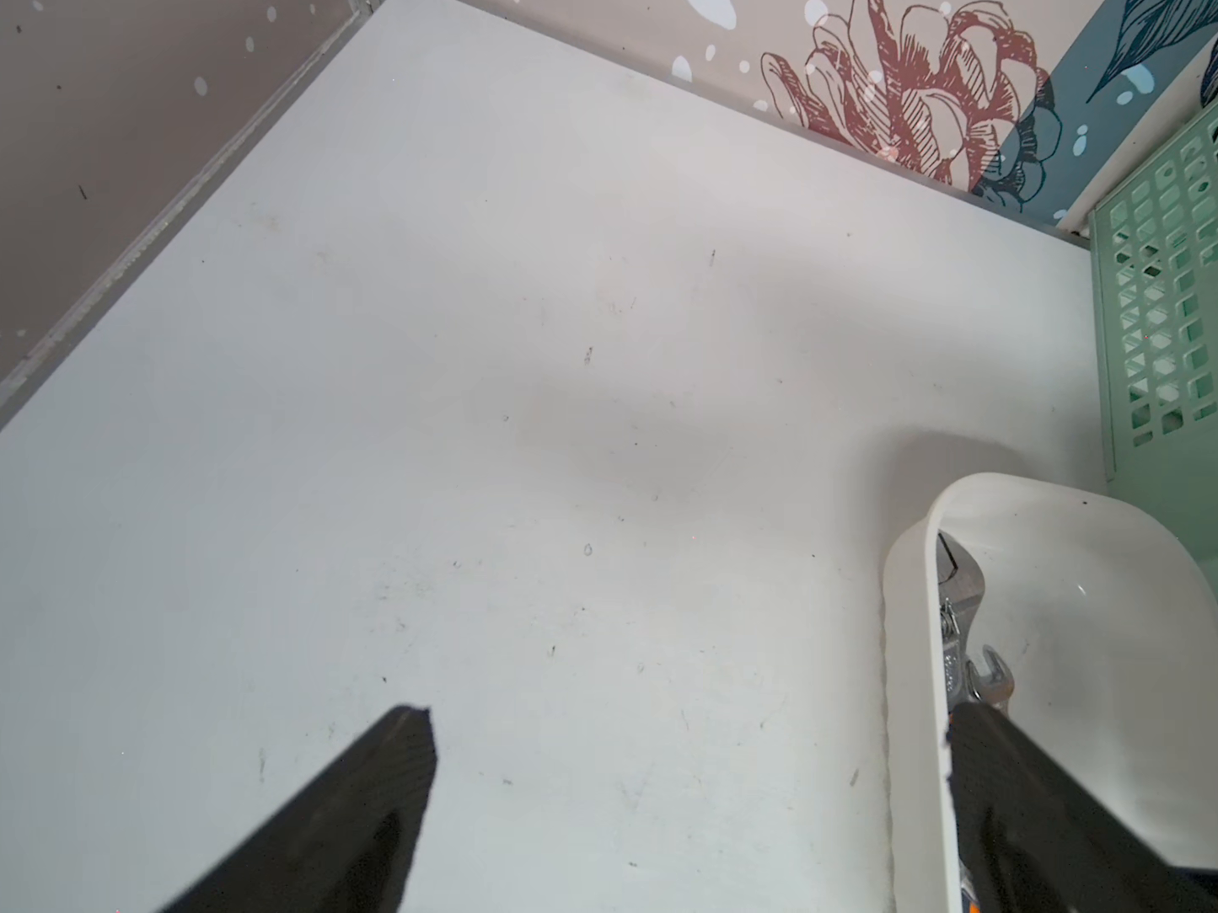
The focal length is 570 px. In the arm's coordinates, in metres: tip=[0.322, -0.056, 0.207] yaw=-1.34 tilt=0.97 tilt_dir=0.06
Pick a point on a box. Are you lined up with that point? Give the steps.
Box: at (909, 656)
Spot straight below the gripper: (594, 723)
Gap right in the picture ≈ 0.145 m
Gap up in the picture ≈ 0.026 m
Picture right, in the arm's axes = (cos(yaw), sin(yaw)) = (cos(-1.34), sin(-1.34)) = (0.229, -0.973)
Picture up, in the arm's axes = (-sin(yaw), cos(yaw)) = (0.973, 0.229)
Move = gap right × picture right + gap up × picture up = 0.145 × (0.229, -0.973) + 0.026 × (0.973, 0.229) = (0.059, -0.135) m
Goal = tip + move = (0.322, -0.056) + (0.059, -0.135) = (0.381, -0.191) m
Distance to move = √(0.059² + (-0.135)²) = 0.147 m
Lined up (within 0.02 m)? 0.147 ≥ 0.02, so no
